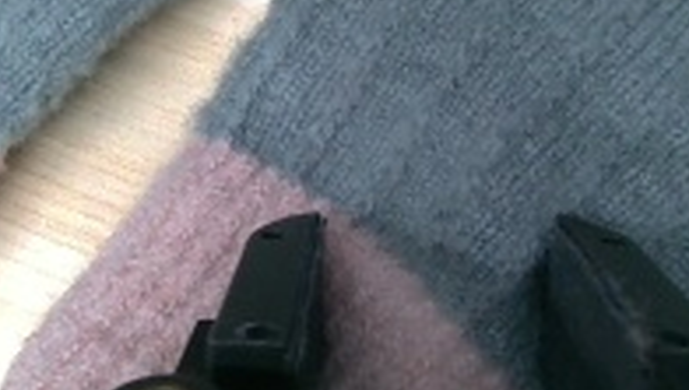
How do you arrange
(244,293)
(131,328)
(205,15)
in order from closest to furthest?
(244,293) < (131,328) < (205,15)

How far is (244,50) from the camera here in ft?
0.382

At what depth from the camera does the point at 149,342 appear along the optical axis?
101 millimetres

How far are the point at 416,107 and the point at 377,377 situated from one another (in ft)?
0.129

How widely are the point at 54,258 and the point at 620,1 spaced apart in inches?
3.77

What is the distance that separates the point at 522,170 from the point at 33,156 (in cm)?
7.9

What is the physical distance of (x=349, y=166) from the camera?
0.113 meters

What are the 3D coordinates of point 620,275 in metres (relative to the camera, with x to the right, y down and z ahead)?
(0.028, 0.008, 0.077)

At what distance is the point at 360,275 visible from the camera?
4.28 inches

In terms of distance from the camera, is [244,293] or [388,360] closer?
[244,293]

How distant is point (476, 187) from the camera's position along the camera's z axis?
0.361 ft

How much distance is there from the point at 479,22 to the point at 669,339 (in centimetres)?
6.0

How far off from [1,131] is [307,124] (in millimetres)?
46

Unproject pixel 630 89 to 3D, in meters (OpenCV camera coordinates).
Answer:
(0.041, -0.015, 0.109)

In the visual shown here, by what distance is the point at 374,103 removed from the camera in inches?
4.44

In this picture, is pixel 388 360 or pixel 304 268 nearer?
pixel 304 268

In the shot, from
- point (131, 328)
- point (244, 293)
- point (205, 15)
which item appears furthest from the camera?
point (205, 15)

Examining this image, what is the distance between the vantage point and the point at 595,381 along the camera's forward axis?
2.98 inches

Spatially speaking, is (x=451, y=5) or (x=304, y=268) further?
(x=451, y=5)

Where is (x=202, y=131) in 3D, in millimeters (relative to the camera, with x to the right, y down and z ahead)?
(-21, -9, 116)

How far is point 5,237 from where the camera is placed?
0.414ft

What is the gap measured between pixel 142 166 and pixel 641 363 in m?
0.084

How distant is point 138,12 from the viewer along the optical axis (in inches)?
4.56
